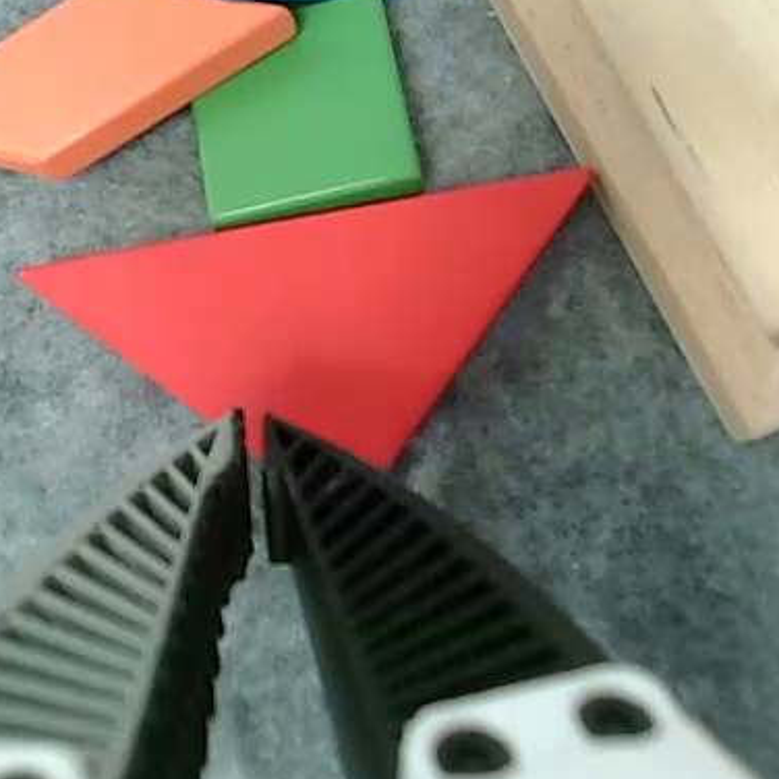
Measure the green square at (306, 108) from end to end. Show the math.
Actual size ≈ 3.6 cm
Edges: (197, 131), (400, 90)
Apparent size = √((400 - 197)² + (131 - 90)²) = 207 px
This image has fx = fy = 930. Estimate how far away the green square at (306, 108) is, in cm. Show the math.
Distance = focal length × actual size / apparent size = 930 × 3.6 / 207 = 16.2 cm
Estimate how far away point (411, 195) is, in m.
0.161
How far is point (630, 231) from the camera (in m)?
0.152
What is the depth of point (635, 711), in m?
0.074
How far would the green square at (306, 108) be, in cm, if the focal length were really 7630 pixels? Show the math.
Distance = focal length × actual size / apparent size = 7630 × 3.6 / 207 = 132.7 cm
